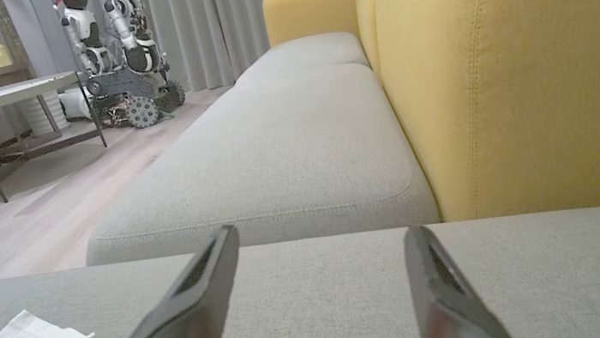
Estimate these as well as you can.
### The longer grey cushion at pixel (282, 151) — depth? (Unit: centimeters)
77.3 centimeters

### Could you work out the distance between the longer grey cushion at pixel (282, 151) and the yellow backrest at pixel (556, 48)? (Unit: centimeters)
45.5 centimeters

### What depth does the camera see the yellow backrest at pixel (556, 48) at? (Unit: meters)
0.454 meters

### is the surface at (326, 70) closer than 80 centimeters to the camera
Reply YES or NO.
NO

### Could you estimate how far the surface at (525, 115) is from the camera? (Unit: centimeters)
48.6 centimeters

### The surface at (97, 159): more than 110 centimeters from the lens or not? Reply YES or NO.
YES

